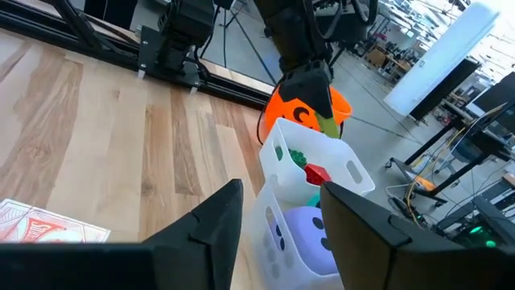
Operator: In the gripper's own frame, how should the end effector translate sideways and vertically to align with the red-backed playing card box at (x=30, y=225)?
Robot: Left by 8.2 inches, down by 3.5 inches
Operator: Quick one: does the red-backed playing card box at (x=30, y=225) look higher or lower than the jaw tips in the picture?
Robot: Lower
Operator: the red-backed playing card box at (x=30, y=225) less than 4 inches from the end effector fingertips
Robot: No
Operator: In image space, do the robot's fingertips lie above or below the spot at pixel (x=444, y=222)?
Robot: Above
